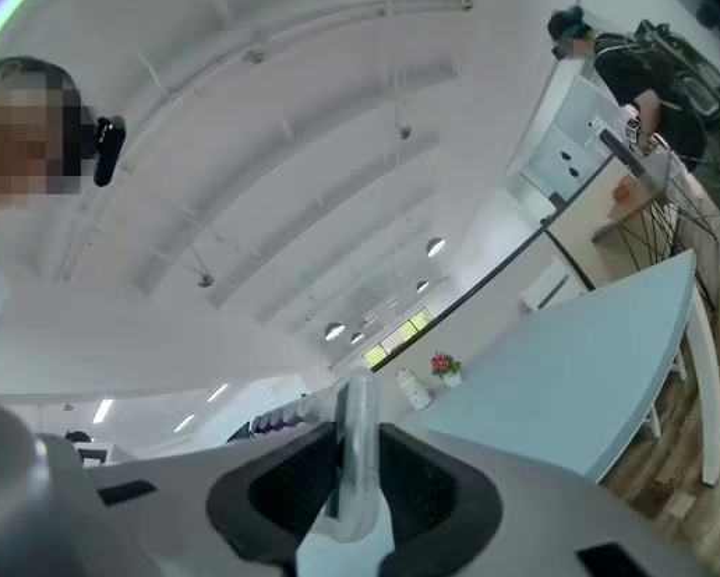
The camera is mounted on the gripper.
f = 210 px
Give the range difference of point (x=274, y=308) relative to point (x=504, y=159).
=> Around 5.3 ft.
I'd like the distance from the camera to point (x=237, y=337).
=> Around 12.1 ft.
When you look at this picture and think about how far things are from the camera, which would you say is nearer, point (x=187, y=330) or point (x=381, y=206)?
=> Point (x=187, y=330).
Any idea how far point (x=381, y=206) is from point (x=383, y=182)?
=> Around 1.8 ft.
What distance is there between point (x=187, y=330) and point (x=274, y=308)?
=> Around 6.5 ft.
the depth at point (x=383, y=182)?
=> Around 12.6 ft.
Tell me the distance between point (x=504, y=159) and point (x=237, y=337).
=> Around 18.9 ft.
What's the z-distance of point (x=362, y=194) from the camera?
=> Around 12.4 ft.
